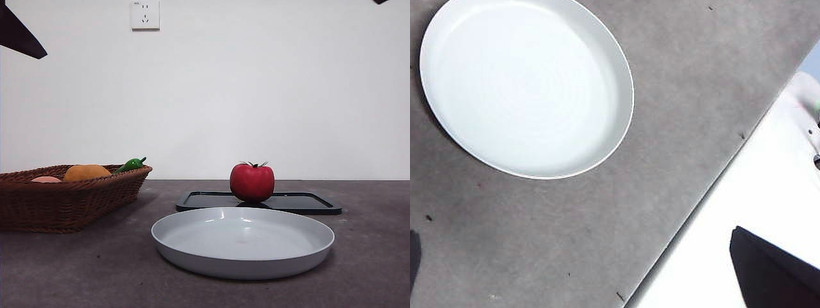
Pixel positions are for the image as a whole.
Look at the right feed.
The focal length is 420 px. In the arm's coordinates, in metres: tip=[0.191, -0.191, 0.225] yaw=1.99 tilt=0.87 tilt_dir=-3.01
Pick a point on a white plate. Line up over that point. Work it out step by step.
White plate: pixel (525, 77)
Where the gripper would land: (485, 306)
Offset right in the picture ≈ 0.015 m
Offset up in the picture ≈ 0.187 m
Picture right, in the arm's axes = (cos(yaw), sin(yaw)) = (cos(1.99), sin(1.99)) = (-0.407, 0.913)
Picture up, in the arm's axes = (-sin(yaw), cos(yaw)) = (-0.913, -0.407)
Move = offset right × picture right + offset up × picture up = 0.015 × (-0.407, 0.913) + 0.187 × (-0.913, -0.407) = (-0.177, -0.062) m
New position = tip + move = (0.191, -0.191) + (-0.177, -0.062) = (0.014, -0.253) m
Distance to move = √((-0.177)² + (-0.062)²) = 0.188 m
Lined up before the move (within 0.02 m)? 0.188 ≥ 0.02, so no
